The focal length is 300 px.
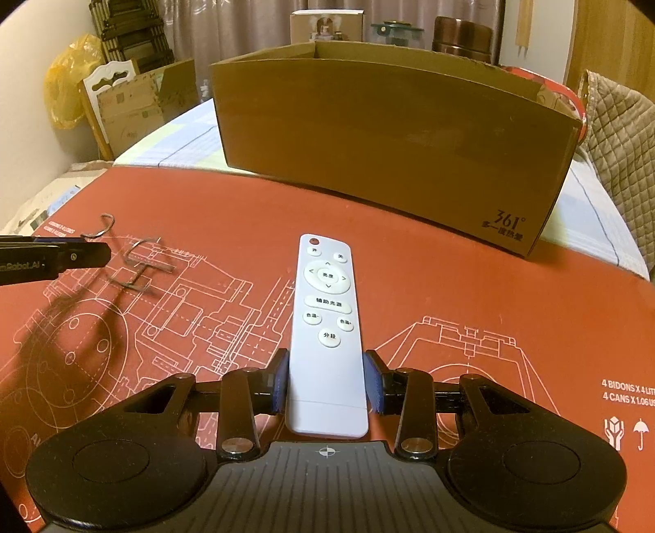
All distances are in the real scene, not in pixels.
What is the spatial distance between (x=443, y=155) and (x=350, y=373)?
0.170 meters

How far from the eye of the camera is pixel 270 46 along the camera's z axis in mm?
1200

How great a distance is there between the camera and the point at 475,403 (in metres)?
0.071

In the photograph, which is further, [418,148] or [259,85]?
[259,85]

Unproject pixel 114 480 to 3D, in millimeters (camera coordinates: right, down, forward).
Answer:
(-40, 37, 38)

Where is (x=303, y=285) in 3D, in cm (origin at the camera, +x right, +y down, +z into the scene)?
(-1.4, 0.1, 17.4)

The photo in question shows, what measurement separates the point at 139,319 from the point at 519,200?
11.62 inches

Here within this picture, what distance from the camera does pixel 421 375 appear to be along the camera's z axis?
0.091 metres

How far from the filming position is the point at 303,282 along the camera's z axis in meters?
0.176

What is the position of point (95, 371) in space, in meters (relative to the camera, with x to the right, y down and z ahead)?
(-0.161, 0.060, 0.159)

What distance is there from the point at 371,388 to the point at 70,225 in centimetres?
39.7

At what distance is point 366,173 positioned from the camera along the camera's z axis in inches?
9.86

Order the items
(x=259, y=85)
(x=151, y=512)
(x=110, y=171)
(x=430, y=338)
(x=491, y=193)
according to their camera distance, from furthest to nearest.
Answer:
(x=110, y=171) → (x=259, y=85) → (x=491, y=193) → (x=430, y=338) → (x=151, y=512)

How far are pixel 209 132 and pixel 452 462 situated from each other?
50.6 cm

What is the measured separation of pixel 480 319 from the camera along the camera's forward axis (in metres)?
0.188

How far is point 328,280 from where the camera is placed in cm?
18.3

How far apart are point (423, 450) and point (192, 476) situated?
47 millimetres

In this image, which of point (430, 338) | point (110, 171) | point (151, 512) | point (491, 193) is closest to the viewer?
point (151, 512)

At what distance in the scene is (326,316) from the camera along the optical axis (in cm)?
15.4

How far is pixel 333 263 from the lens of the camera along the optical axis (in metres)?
0.201

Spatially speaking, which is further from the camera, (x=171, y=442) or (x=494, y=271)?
(x=494, y=271)

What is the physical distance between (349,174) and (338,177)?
13mm
